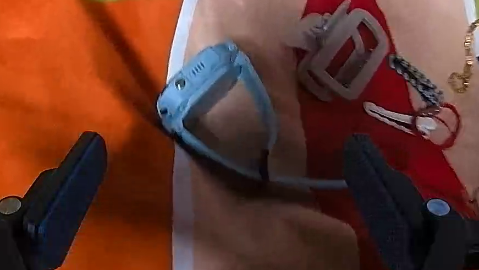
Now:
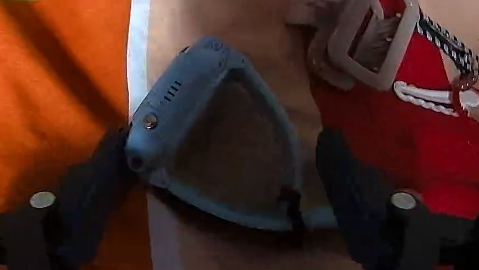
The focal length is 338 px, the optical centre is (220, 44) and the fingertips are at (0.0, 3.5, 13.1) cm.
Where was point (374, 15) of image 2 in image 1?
[356, 49]
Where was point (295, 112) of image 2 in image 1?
[279, 104]
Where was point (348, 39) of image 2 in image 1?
[326, 60]
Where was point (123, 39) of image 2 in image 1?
[170, 39]
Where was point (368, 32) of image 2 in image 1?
[349, 61]
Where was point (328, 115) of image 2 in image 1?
[307, 114]
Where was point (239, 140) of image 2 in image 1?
[235, 113]
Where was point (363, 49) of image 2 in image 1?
[343, 72]
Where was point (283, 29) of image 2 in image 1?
[283, 48]
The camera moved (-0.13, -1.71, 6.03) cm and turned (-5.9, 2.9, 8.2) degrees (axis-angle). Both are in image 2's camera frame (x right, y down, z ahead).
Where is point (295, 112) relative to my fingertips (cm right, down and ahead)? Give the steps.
Match in image 1: (279, 104)
Lens distortion: small
Corrected for the turn = (279, 104) rotated by (5.9, -2.9, -8.2) degrees = (266, 61)
Disparity in y = 61 - 112 = -51 px
Pixels from centre = 61 - 44 = 17 px
Depth = (focal length × move down - pixels from centre × move ahead) / disparity = (338 × (-1.71) - 17 × 6.03) / (-51) = (-577.98 - 102.51) / (-51) = -680.49 / (-51) = 13.3 cm
Right of the camera = (x - centre x) × depth / focal length = (295 - 220) × 13.3 / 338 = 3.0 cm
Down from the camera = (y - centre y) × depth / focal length = (112 - 44) × 13.3 / 338 = 2.7 cm
From the fingertips = (right, down, depth) - fingertips = (3.0, 2.7, 13.3) - (0.0, 3.5, 13.1) = (3.0, -0.8, 0.2) cm
Would the fingertips close on that exact spot? maybe
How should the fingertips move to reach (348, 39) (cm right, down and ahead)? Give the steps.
Match in image 1: (326, 60)
Lens distortion: small
Corrected for the turn = (326, 60) rotated by (5.9, -2.9, -8.2) degrees = (306, 11)
Disparity in x = 306 - 348 = -42 px
Pixels from centre = 306 - 220 = 86 px
Depth = (focal length × move right - pixels from centre × move ahead) / disparity = (338 × (-0.13) - 86 × 6.03) / (-42) = (-43.94 - 518.58) / (-42) = -562.52 / (-42) = 13.4 cm
Right of the camera ≈ 5.3 cm
Down from the camera ≈ -0.2 cm
From the fingertips = (right, down, depth) - fingertips = (5.3, -0.2, 13.4) - (0.0, 3.5, 13.1) = (5.3, -3.7, 0.3) cm
Would the fingertips close on that exact spot? no
